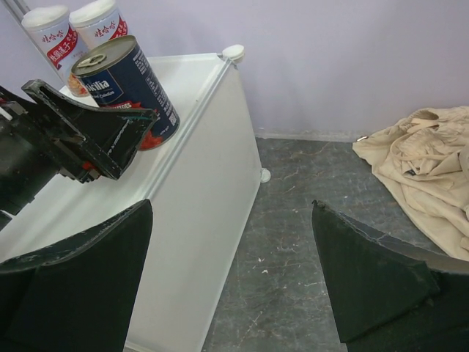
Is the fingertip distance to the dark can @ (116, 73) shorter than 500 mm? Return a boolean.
True
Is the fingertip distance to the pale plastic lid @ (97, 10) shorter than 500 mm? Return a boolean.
True
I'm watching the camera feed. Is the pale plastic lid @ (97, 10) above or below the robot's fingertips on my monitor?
Above
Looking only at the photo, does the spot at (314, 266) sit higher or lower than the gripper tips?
Lower
